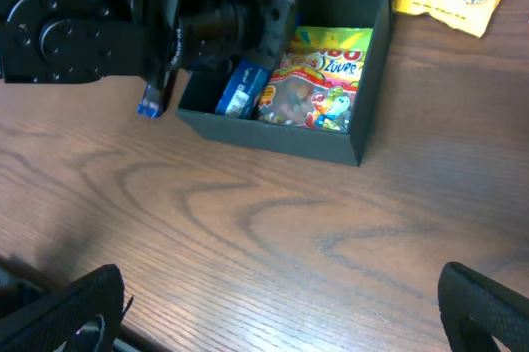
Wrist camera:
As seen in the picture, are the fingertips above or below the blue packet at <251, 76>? Below
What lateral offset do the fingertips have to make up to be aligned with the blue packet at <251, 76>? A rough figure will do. 3 centimetres to the left
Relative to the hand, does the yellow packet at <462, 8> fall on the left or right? Right
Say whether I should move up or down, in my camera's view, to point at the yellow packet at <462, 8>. Up
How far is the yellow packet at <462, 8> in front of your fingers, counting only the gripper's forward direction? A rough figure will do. Approx. 32 centimetres
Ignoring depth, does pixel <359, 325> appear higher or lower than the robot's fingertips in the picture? Lower
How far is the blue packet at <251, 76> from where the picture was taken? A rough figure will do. Approx. 40 centimetres
